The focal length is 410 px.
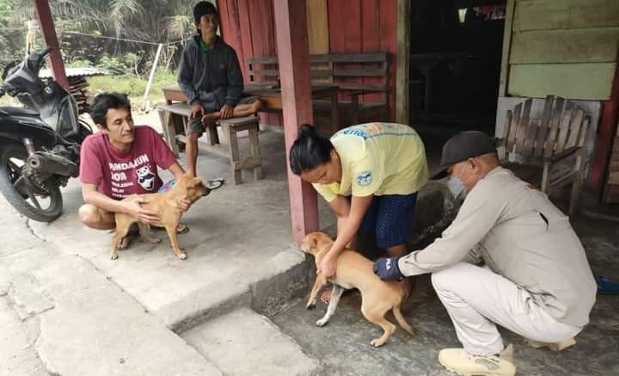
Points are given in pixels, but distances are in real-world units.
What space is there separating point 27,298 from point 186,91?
8.86 feet

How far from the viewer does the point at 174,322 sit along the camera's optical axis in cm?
241

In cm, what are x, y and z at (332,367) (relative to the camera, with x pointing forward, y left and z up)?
(248, -14, -108)

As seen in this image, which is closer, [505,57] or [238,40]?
[505,57]

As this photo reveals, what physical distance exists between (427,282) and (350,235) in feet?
3.92

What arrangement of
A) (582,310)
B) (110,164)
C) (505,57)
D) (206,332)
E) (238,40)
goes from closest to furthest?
(582,310), (206,332), (110,164), (505,57), (238,40)

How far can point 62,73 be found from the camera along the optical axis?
6035 millimetres

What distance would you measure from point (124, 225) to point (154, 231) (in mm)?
604

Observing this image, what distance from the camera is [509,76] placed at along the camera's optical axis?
456 centimetres

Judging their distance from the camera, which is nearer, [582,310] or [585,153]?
[582,310]

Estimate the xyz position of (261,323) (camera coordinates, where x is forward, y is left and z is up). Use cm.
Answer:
(256, 30, -84)

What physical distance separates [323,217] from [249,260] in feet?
3.02

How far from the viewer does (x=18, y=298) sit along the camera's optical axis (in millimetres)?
2791

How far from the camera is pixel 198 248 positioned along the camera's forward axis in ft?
10.8

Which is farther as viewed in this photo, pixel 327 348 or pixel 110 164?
pixel 110 164

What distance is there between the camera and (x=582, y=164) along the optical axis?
3.96 metres

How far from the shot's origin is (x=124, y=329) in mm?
2361

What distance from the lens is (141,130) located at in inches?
132

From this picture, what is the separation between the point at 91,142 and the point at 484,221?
2.77 m

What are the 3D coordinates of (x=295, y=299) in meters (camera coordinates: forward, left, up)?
(3.14, 0.11, -0.85)

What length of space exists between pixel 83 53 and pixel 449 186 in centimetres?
1900

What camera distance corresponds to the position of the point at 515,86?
454 centimetres

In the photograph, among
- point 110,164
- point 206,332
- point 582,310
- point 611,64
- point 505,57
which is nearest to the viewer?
point 582,310
